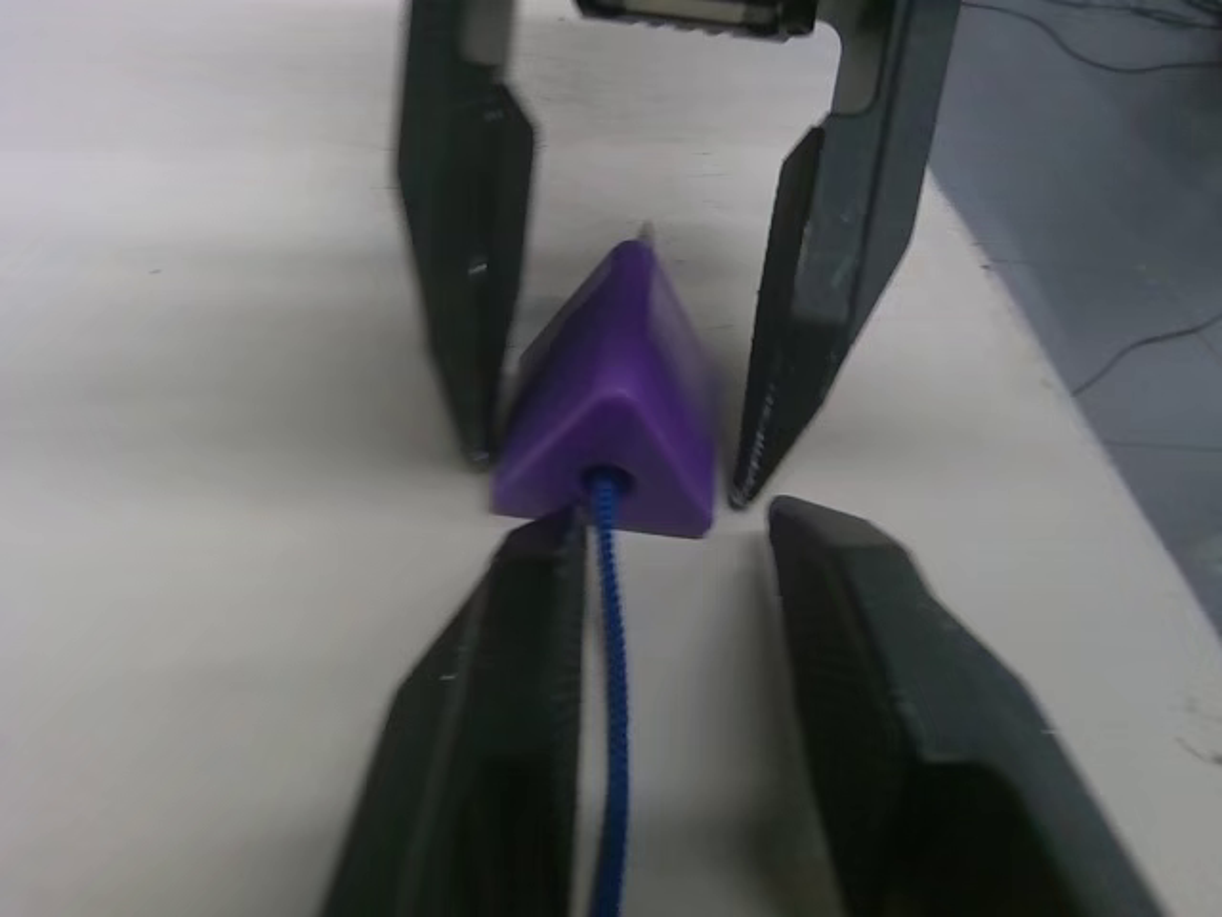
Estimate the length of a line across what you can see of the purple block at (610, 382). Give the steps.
True size: about 2.9 cm
Edge pixels: (522, 371), (712, 395)
Size in pixels = sqrt((712 - 522)^2 + (395 - 371)^2) = 192 px
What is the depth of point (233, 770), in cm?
8.2
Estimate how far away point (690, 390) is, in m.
0.11
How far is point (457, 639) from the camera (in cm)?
7.0
